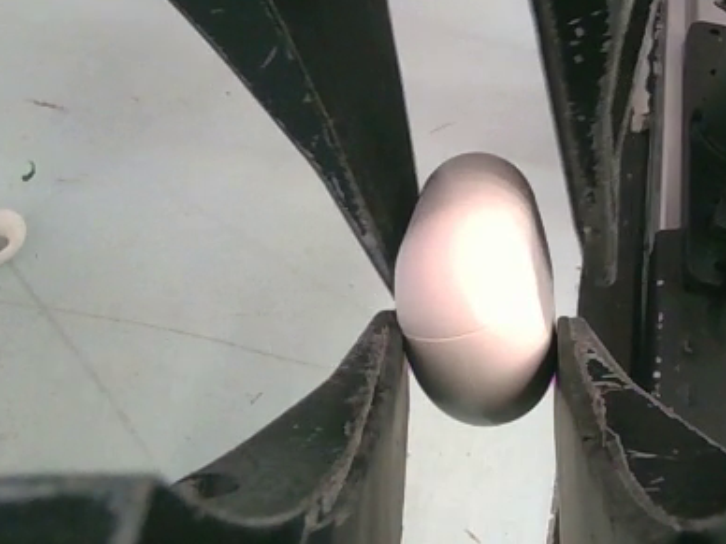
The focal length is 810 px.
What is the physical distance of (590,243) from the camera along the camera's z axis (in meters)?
0.15

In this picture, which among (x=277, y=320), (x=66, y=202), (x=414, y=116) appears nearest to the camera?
(x=277, y=320)

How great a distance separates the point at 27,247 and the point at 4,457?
9.5 cm

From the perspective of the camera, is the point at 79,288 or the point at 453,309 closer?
the point at 453,309

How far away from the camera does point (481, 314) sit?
0.12 metres

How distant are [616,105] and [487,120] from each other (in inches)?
10.84

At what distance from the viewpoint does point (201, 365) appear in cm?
32.2

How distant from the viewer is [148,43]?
1.462 ft

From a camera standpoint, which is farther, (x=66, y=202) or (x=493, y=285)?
(x=66, y=202)

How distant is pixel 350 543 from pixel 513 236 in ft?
0.23

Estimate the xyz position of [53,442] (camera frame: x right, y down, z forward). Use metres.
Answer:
(-0.106, 0.059, 0.305)

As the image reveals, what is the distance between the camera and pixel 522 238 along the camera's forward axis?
129 mm

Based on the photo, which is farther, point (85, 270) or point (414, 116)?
point (414, 116)

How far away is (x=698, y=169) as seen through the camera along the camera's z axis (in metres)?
0.36

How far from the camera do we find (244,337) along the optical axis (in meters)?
0.33

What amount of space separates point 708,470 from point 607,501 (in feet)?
0.04

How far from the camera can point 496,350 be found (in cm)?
12.3

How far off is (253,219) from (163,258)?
41mm

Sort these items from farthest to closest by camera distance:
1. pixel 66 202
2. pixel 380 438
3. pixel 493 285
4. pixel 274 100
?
1. pixel 66 202
2. pixel 274 100
3. pixel 493 285
4. pixel 380 438

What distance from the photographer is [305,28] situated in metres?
0.14

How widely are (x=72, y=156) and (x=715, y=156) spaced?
0.30 m

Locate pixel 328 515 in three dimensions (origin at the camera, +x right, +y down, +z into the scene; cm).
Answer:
(-0.2, 1.9, 6.6)

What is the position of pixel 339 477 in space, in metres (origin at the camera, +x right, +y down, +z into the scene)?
(-0.002, 0.020, 0.079)
